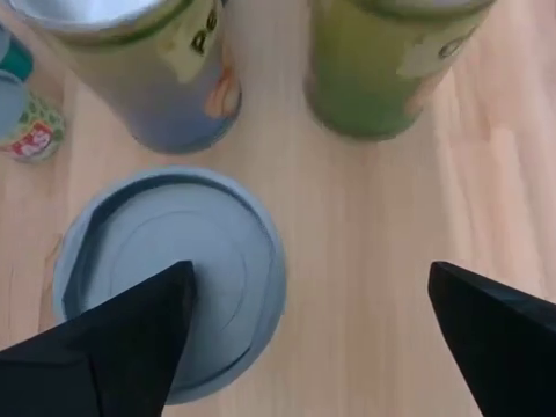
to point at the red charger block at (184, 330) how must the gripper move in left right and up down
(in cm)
I don't see a red charger block.
Tell me which way, left or right, the TCP should go for the can at (172, 99).
Left.
